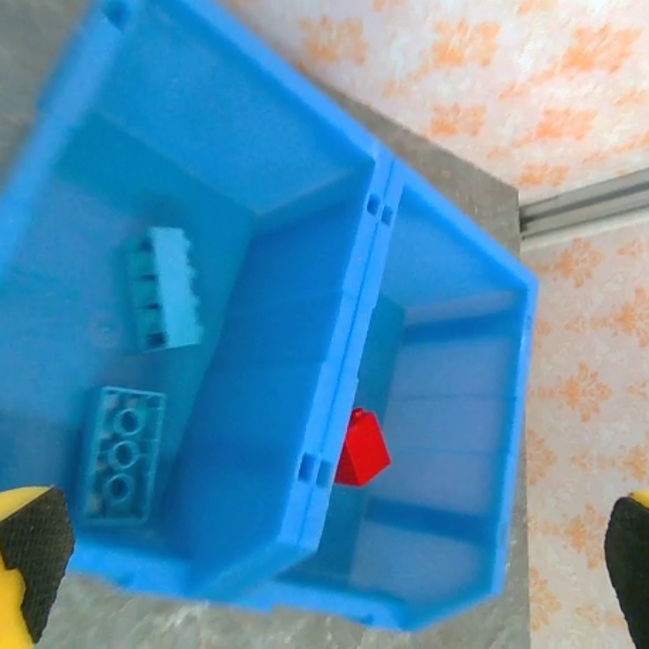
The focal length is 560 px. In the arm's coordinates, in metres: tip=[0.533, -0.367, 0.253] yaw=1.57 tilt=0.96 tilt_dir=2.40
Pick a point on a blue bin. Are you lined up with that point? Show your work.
Blue bin: pixel (347, 288)
Spot straight below the gripper: (5, 456)
Error right in the image ~ 0.115 m
Error up in the image ~ 0.078 m
Image right, in the arm's axes = (cos(yaw), sin(yaw)) = (cos(1.57), sin(1.57)) = (0.001, 1.000)
Image up, in the arm's axes = (-sin(yaw), cos(yaw)) = (-1.000, 0.001)
Move = error right * image right + error up * image up = 0.115 * (0.001, 1.000) + 0.078 * (-1.000, 0.001) = (-0.078, 0.115) m
Goal = tip + move = (0.533, -0.367) + (-0.078, 0.115) = (0.455, -0.252) m
Distance to move = sqrt((-0.078)**2 + 0.115**2) = 0.139 m
Lined up (within 0.02 m)? 0.139 >= 0.02, so no
